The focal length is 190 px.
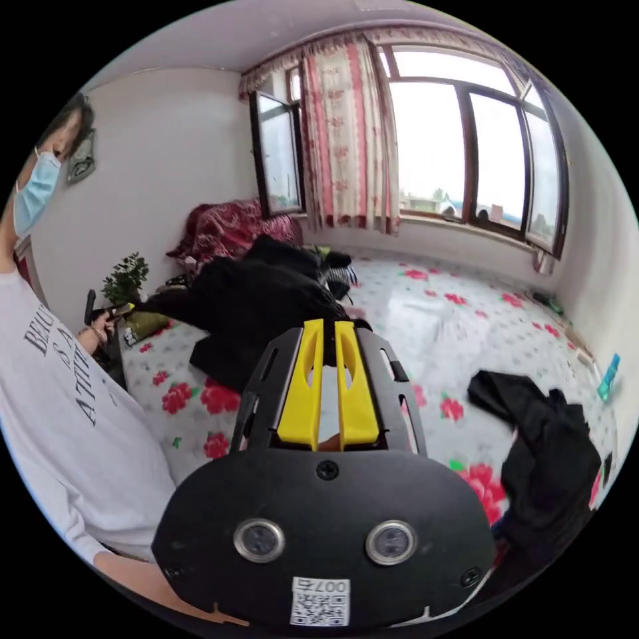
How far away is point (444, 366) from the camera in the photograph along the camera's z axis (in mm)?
640

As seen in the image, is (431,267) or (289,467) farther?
(431,267)

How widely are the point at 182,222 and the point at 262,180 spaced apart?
0.957 metres

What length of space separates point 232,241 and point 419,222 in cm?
181.4

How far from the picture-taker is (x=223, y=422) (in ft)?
1.641

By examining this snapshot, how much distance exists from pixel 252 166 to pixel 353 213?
4.964 ft

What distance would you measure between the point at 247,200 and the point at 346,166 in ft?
3.890

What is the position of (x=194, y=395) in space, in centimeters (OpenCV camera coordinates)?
(-47.7, 26.4, 58.0)

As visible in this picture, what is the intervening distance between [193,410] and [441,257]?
2.202 metres

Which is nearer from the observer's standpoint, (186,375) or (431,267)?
(186,375)

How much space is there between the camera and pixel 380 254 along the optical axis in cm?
188.8

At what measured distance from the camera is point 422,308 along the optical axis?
0.995m

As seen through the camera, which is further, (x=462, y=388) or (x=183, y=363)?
(x=183, y=363)

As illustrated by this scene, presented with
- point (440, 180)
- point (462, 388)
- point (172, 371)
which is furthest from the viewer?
point (440, 180)

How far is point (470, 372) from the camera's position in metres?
0.596

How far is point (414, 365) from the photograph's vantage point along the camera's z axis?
0.663 meters

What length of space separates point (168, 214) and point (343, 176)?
185.0 centimetres

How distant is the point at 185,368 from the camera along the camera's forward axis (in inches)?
27.41

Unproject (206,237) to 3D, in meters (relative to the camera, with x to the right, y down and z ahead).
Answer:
(-1.076, -0.828, 1.458)

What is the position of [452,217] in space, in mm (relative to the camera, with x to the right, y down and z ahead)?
(1397, -1138, 1482)

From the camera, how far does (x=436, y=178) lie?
1356 millimetres

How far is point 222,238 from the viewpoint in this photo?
5.022 feet

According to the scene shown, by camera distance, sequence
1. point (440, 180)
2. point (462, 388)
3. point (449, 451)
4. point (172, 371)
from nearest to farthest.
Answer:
point (449, 451) < point (462, 388) < point (172, 371) < point (440, 180)
